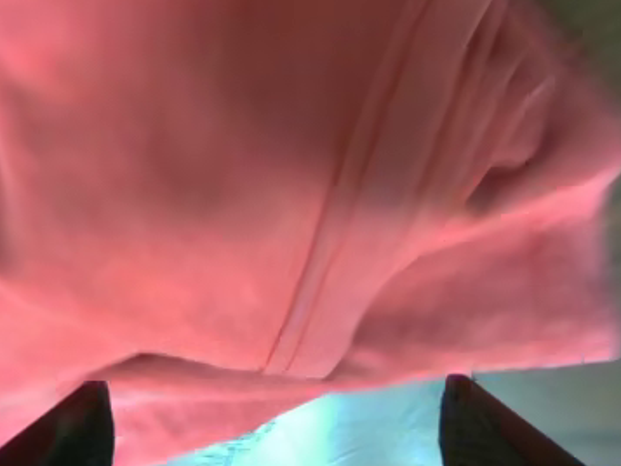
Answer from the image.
### what depth is the hem at <334, 268> at
[centimetres]
15.8 centimetres

### Please report the distance between the lens and point <192, 265>. [centimetres]
15.8 centimetres

### How far off is the hem at <334, 268> from point <583, 164> (centimetres)?
7.0 centimetres

### What depth does the camera see point <146, 141> at (centimetres)?
15.3 centimetres

